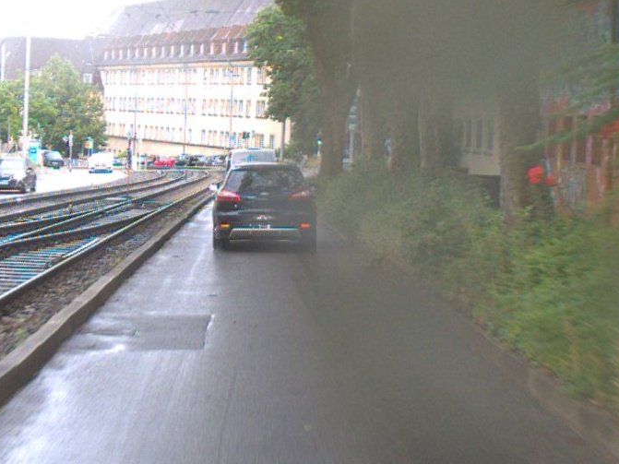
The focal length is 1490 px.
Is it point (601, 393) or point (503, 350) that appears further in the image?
point (503, 350)

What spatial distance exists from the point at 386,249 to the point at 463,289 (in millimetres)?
7008

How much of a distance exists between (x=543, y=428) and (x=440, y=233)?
8.88m

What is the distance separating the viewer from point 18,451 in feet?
24.0

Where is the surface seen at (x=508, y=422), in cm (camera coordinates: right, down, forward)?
(113, 102, 851)

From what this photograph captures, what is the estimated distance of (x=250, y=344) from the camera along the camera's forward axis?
1191cm

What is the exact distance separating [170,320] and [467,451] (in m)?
6.42

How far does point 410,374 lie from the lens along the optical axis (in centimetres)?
1042

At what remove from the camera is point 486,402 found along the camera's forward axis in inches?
365

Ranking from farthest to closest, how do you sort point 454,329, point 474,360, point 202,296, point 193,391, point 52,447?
point 202,296 > point 454,329 > point 474,360 > point 193,391 > point 52,447

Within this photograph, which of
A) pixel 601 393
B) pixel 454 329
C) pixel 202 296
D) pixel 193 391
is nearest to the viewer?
pixel 601 393

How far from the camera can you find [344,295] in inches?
632

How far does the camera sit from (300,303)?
1553cm

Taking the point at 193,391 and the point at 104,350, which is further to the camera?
the point at 104,350

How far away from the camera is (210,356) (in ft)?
36.3

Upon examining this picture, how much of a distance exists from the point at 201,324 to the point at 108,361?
2570 mm

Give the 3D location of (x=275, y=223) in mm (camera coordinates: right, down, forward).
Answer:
(-575, -139, 24810)

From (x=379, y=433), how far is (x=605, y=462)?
51.2 inches

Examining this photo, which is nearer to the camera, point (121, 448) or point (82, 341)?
point (121, 448)

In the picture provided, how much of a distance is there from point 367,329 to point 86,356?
125 inches

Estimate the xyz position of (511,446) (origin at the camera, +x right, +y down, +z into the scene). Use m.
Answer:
(1.05, 1.07, 7.84)

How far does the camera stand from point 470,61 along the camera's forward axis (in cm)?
5400

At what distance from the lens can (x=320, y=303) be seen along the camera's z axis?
15.6 m
